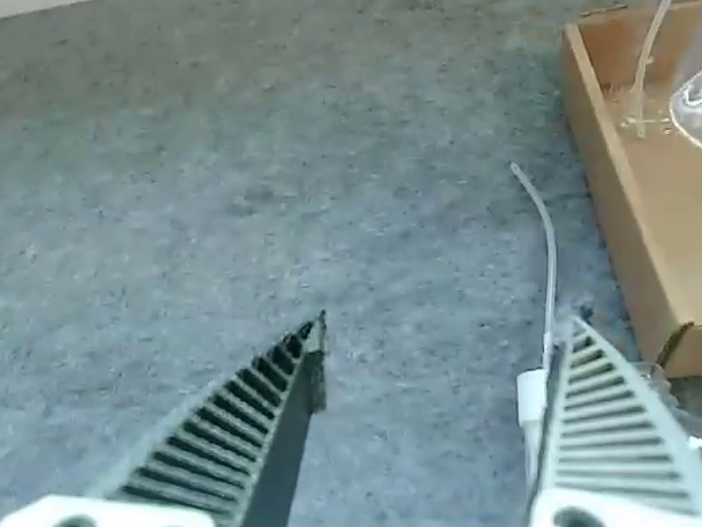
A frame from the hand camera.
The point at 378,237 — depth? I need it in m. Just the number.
0.269
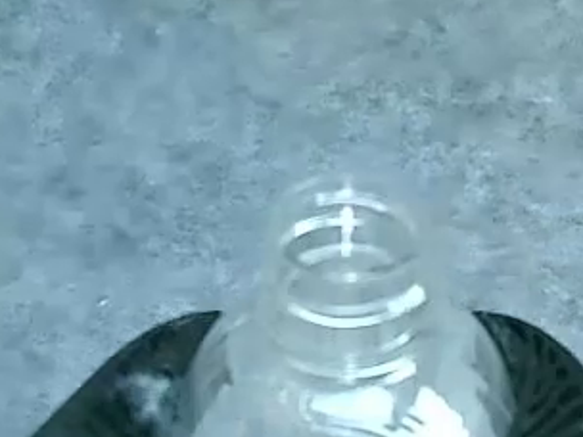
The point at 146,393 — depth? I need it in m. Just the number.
0.107
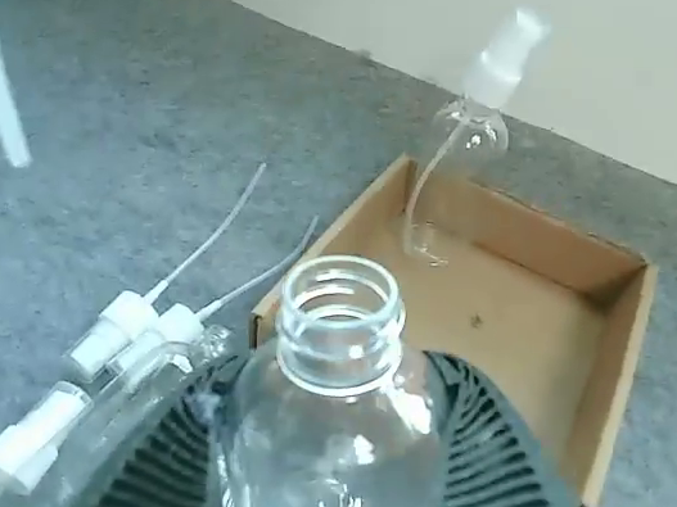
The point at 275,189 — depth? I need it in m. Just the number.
0.365
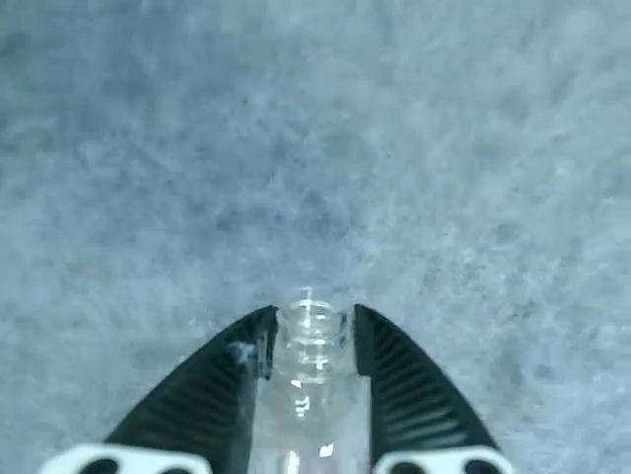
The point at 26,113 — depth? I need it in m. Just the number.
0.114
